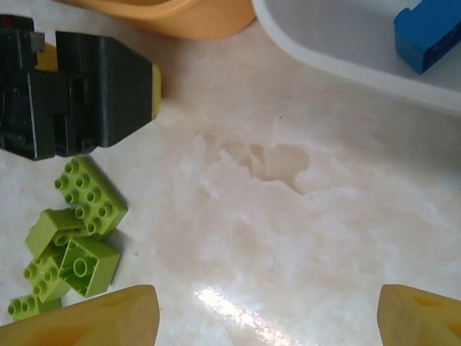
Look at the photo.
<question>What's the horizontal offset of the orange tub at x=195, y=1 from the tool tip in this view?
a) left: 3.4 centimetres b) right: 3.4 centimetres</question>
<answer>a)</answer>
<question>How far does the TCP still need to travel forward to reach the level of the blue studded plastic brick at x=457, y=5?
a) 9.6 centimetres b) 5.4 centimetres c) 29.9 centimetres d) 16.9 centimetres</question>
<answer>a)</answer>
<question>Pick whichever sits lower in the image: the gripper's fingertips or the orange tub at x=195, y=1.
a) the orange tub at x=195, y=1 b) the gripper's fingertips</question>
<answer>b)</answer>
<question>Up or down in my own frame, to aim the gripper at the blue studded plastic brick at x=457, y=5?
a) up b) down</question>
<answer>a)</answer>
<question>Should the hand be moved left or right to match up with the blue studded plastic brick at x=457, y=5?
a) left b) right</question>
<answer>b)</answer>
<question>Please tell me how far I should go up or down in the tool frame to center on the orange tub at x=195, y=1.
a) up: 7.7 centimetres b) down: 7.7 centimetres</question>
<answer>a)</answer>
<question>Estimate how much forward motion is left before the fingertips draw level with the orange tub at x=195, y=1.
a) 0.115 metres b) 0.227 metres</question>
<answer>a)</answer>
